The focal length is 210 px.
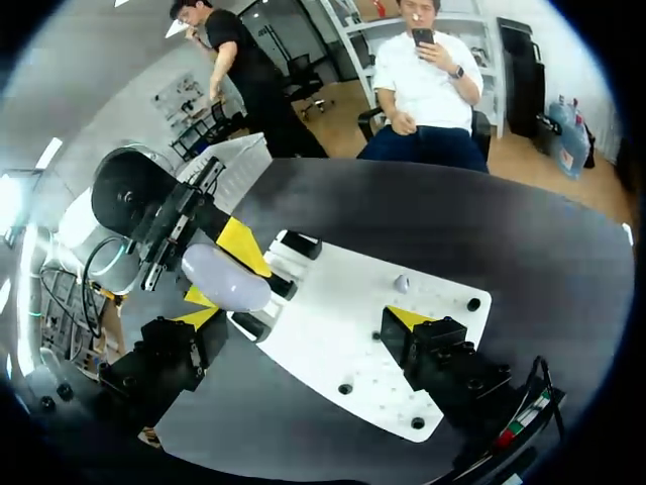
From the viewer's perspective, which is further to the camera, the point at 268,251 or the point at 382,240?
the point at 268,251

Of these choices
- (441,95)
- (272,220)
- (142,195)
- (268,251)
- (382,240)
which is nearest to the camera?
(142,195)

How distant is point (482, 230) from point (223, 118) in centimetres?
402.5

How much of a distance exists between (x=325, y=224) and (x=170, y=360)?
275 millimetres

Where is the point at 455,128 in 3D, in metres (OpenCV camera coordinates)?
(0.552, -0.409, 0.605)

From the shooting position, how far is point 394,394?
145 mm

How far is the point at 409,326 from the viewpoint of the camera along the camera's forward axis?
0.261 ft

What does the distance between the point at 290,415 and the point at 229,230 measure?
0.671 feet

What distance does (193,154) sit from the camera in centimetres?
322.0

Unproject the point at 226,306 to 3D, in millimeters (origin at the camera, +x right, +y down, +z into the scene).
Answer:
(-46, 39, 106)

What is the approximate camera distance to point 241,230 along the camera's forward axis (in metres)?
0.14

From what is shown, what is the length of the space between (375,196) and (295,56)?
4.24 metres

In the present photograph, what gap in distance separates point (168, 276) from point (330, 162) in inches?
18.06

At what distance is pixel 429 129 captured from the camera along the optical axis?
64.9 centimetres

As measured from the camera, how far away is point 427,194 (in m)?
0.26

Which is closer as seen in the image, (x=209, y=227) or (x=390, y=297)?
(x=209, y=227)

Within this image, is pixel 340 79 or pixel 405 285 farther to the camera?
pixel 340 79

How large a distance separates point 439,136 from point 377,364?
30.50 inches

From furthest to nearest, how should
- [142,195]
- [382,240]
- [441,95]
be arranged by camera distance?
1. [441,95]
2. [382,240]
3. [142,195]

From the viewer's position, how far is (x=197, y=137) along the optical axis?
337.1 centimetres

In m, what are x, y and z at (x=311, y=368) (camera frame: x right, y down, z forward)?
(0.000, 0.139, 0.193)

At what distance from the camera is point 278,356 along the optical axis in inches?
8.52

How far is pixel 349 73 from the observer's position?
2.91 m
